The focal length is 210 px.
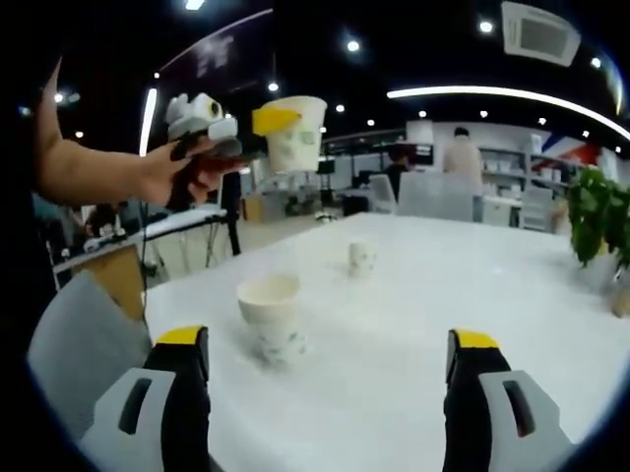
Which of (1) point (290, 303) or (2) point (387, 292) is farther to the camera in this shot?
(2) point (387, 292)

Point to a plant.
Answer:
[600,216]

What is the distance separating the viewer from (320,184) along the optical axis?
18.803 ft

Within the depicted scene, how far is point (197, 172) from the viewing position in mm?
216

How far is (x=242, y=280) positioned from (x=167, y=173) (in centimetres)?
33.3

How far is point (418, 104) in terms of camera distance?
380.8 centimetres

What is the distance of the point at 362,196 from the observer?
4.543 m

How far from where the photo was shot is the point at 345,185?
18.703 feet

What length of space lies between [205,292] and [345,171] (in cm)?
565.0

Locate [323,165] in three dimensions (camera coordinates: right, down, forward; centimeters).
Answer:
(-3.8, -177.2, 480.7)

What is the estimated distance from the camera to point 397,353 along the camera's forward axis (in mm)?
230

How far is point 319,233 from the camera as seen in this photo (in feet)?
2.830

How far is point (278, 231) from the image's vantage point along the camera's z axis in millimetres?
4355

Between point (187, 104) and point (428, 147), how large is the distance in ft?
10.630

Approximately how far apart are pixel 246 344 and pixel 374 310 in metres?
0.213

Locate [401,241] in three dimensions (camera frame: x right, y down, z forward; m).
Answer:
(0.263, 0.007, 0.690)

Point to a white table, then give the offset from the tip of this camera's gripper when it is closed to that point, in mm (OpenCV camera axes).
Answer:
[413,324], offset (125, 76, 153)

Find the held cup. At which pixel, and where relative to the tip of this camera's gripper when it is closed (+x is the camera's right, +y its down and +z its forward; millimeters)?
(297, 133), offset (-39, -164, 66)

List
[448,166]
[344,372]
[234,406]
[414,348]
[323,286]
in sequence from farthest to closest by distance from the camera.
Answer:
[448,166], [323,286], [414,348], [344,372], [234,406]

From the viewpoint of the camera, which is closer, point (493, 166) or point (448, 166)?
point (448, 166)
